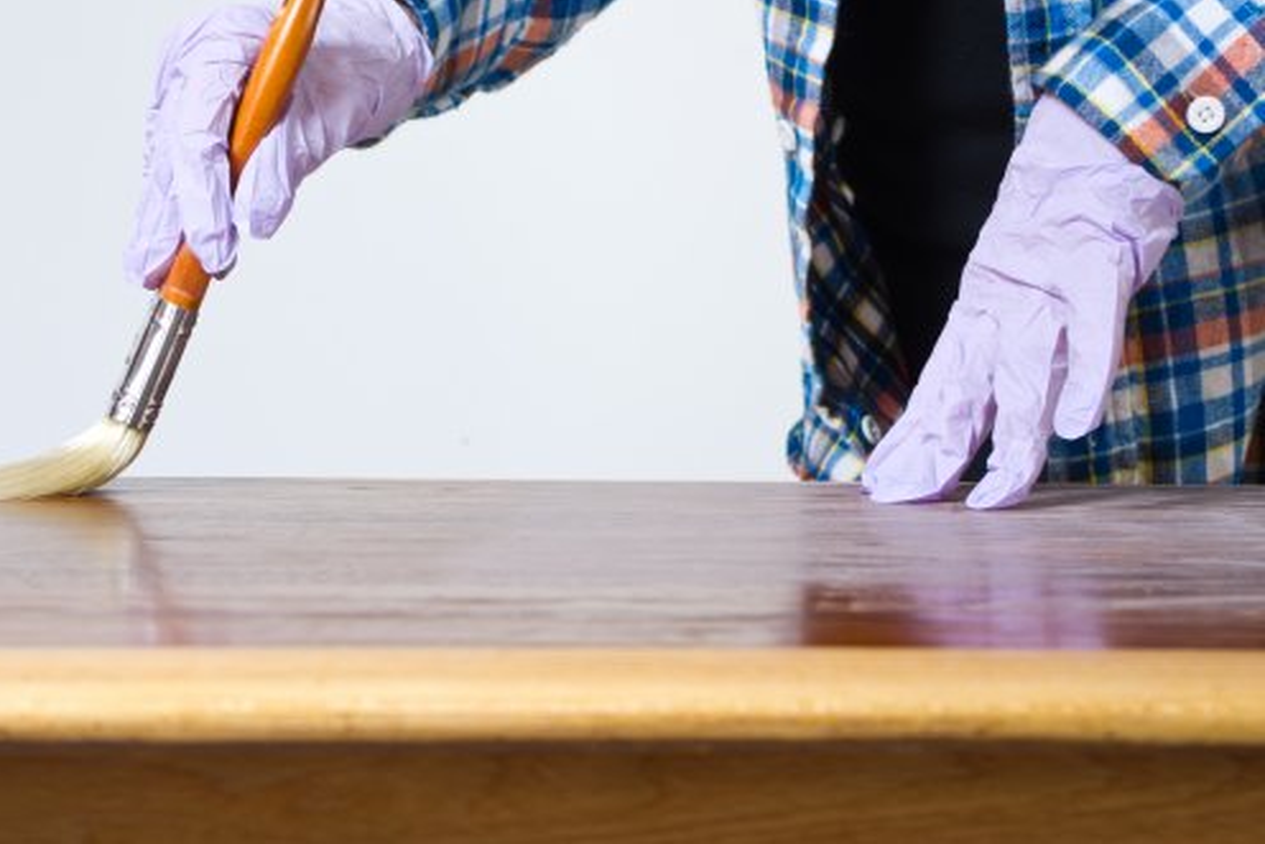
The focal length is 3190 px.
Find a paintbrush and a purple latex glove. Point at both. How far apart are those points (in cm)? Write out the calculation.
Paintbrush: pixel (174, 289), depth ≈ 128.1 cm
Purple latex glove: pixel (1031, 317), depth ≈ 129.7 cm
Gap across the image ≈ 34.7 cm
Depth gap = 129.7 − 128.1 = 1.6 cm
Total distance = √(gap across the image² + depth gap²) = √(34.7² + 1.6²) = 34.7 cm
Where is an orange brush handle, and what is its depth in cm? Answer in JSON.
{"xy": [261, 105], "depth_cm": 129.9}
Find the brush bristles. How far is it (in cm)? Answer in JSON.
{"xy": [57, 467], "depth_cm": 126.3}
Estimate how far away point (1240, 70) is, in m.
1.30
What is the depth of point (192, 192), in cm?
130.2
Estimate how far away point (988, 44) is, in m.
1.46
